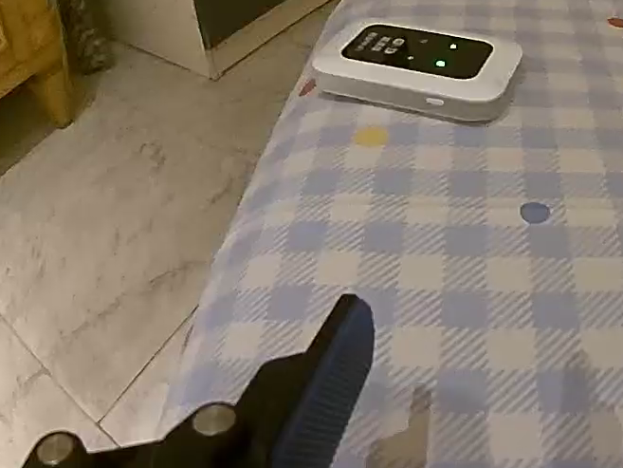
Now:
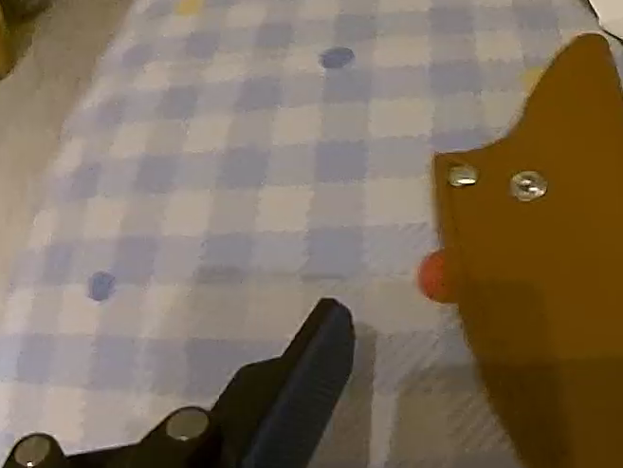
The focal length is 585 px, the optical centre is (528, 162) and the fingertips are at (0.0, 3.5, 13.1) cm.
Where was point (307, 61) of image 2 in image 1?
[508, 214]
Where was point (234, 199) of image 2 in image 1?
[461, 339]
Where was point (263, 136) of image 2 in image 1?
[478, 282]
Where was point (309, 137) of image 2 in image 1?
[522, 287]
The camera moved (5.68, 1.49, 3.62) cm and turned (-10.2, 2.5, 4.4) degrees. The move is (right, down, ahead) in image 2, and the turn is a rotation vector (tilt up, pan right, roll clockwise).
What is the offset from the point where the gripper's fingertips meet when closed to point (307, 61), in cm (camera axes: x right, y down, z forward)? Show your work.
In image 1: (508, 214)
Lens distortion: too large to triangulate
Depth by eye: about 18.7 cm
Right of the camera: about -7.5 cm
Down from the camera: about -3.4 cm
Offset = (right, down, depth) - fingertips = (-7.5, -3.4, 18.7) - (0.0, 3.5, 13.1) = (-7.5, -6.9, 5.6) cm
Between the fingers? no
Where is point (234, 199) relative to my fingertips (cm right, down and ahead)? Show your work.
In image 1: (461, 339)
Lens distortion: too large to triangulate
Depth by eye: about 15.0 cm
Right of the camera: about -8.3 cm
Down from the camera: about 1.1 cm
Offset = (right, down, depth) - fingertips = (-8.3, 1.1, 15.0) - (0.0, 3.5, 13.1) = (-8.3, -2.4, 1.9) cm
Between the fingers? no
